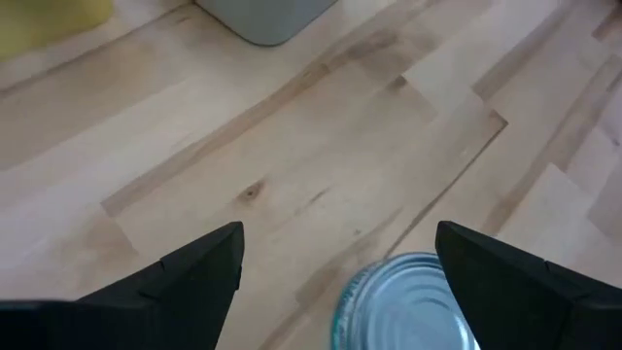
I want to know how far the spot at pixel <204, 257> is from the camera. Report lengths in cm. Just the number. 7.6
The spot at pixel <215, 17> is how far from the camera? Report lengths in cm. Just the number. 23.5
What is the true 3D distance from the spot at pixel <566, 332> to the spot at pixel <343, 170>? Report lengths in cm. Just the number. 15.4
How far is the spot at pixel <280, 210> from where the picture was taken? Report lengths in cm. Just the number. 18.8
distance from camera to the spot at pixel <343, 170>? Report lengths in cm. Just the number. 20.7
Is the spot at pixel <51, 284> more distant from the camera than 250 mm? No
